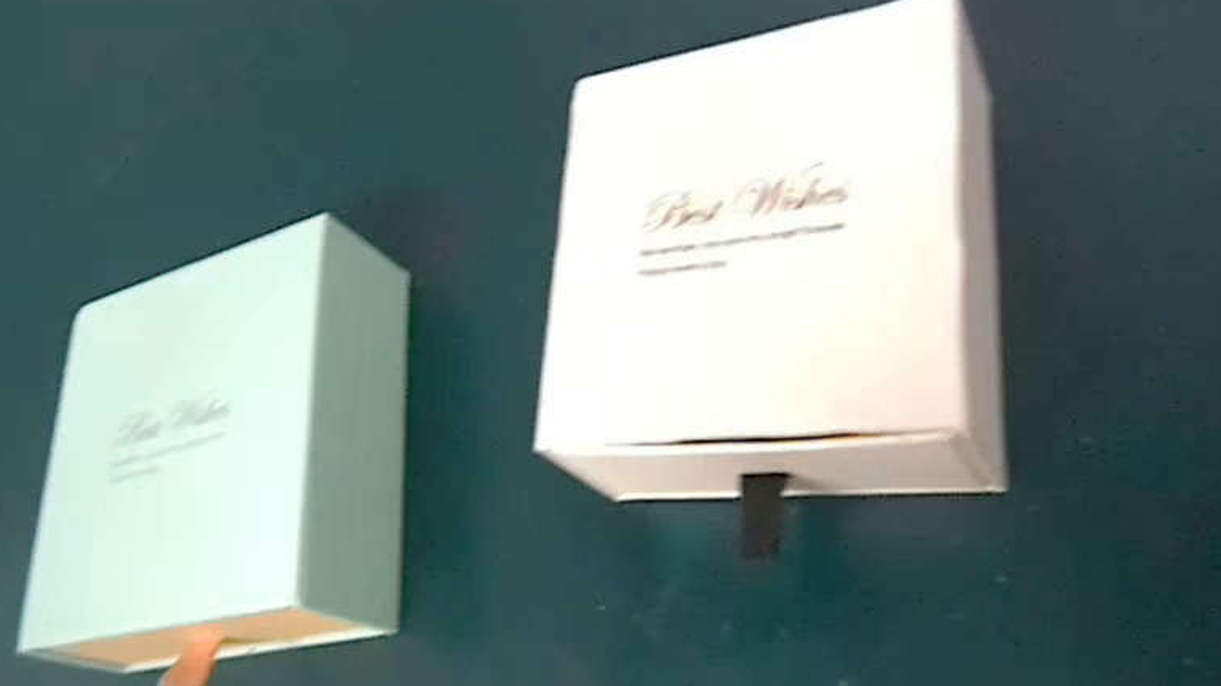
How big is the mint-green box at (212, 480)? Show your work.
Real size ≈ 9.5 cm
Opposite edges: (207, 635), (221, 253)
Size in the image = √((221 - 207)² + (635 - 253)²) = 382 px
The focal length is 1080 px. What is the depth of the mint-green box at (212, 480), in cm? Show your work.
Depth = focal length · real size / size in the image = 1080 · 9.5 / 382 = 26.9 cm
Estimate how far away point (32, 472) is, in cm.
35.7
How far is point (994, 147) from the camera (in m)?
0.226
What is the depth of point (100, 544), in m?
0.268
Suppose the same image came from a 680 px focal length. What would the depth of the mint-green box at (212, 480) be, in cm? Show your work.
Depth = focal length · real size / size in the image = 680 · 9.5 / 382 = 16.9 cm
